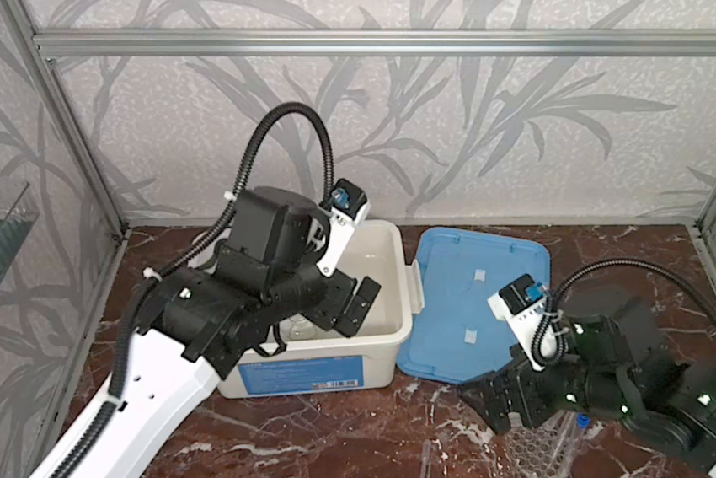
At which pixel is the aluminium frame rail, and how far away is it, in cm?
(48, 44), 95.5 cm
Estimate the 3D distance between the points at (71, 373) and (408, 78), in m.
0.769
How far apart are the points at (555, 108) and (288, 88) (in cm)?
46.6
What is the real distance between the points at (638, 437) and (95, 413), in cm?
43.9
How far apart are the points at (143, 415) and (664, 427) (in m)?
0.399
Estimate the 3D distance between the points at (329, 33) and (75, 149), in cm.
50.2
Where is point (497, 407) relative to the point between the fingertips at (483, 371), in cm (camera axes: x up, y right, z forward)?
-2.1, -0.2, -10.2
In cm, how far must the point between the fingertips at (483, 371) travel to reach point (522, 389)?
10.8
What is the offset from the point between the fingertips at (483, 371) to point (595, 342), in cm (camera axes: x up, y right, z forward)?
5.3, 6.9, -18.3
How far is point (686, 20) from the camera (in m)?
0.968
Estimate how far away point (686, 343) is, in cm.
106.4
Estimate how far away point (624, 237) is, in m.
1.224
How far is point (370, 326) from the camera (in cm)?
107.9
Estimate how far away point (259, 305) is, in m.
0.510
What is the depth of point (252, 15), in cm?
95.5
